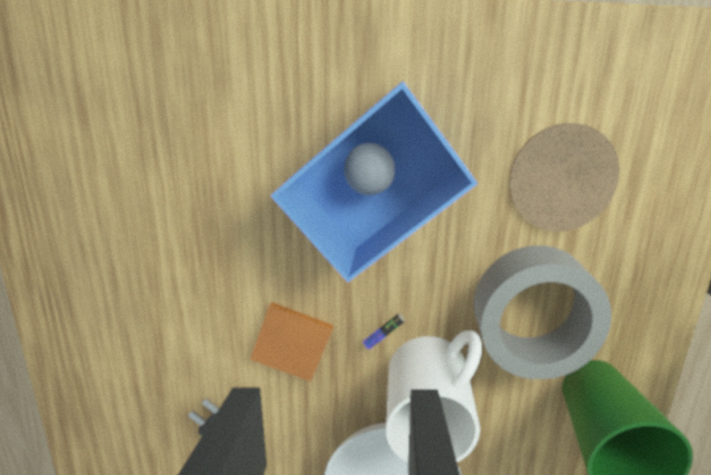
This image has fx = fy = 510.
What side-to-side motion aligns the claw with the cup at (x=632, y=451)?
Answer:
22.5 centimetres to the right
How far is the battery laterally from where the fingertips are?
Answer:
0.7 centimetres to the right
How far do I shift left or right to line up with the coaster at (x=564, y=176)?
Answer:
15.6 centimetres to the right
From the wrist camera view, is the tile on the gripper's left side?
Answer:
yep
